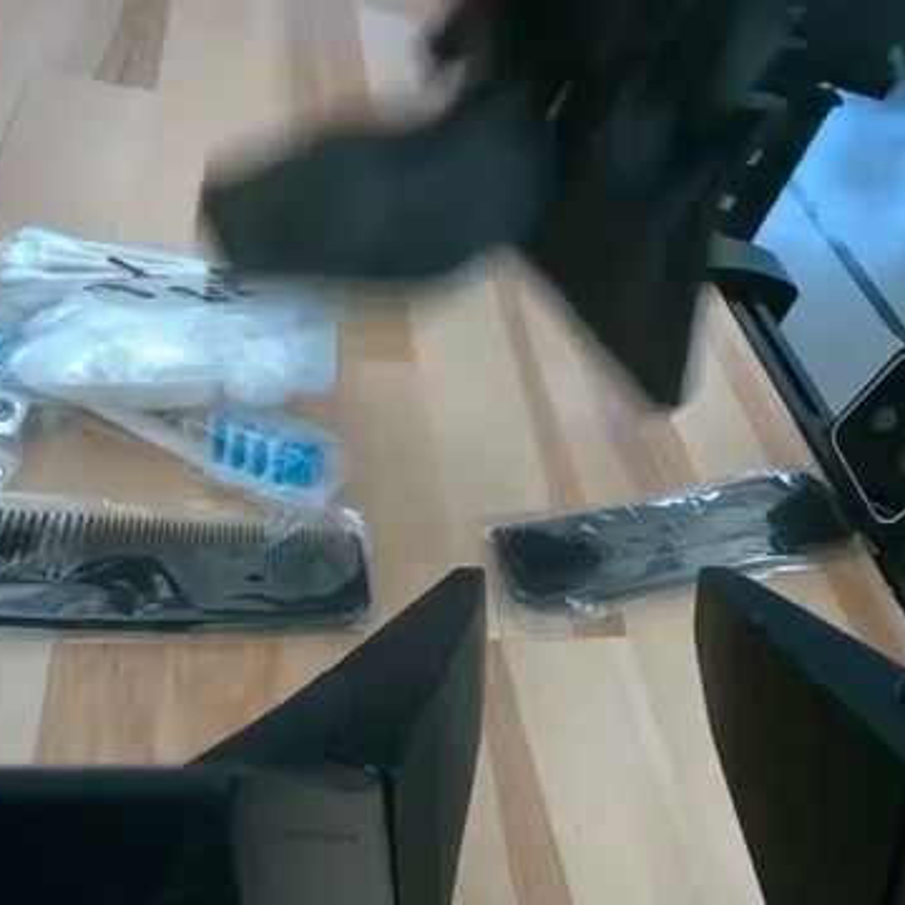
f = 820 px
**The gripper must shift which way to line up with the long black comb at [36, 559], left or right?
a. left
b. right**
a. left

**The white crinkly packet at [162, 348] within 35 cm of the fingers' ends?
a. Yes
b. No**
a. Yes

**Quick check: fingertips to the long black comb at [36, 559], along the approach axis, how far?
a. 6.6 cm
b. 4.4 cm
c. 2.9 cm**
a. 6.6 cm

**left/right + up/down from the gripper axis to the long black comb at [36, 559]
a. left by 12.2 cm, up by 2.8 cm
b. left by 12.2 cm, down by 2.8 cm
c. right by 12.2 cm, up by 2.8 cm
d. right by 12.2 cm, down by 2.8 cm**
b. left by 12.2 cm, down by 2.8 cm

